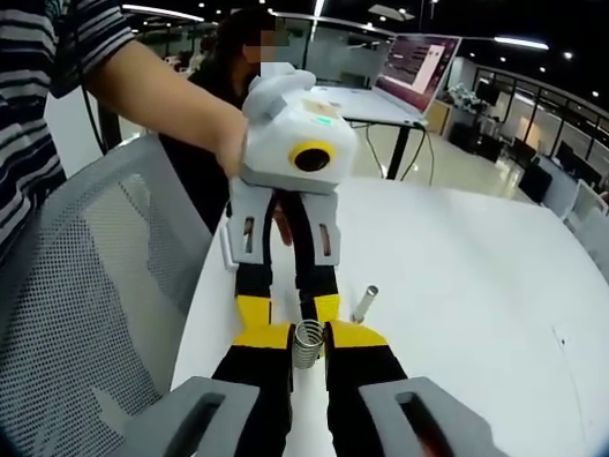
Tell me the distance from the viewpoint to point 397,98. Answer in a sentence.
From the lens, point 397,98 is about 58cm away.

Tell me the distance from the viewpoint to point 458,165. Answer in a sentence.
From the lens, point 458,165 is about 334cm away.

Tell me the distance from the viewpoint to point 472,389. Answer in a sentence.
From the lens, point 472,389 is about 19cm away.

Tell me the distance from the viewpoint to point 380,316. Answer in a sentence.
From the lens, point 380,316 is about 27cm away.

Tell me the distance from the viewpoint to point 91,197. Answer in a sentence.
From the lens, point 91,197 is about 17cm away.

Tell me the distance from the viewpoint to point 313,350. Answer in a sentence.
From the lens, point 313,350 is about 12cm away.

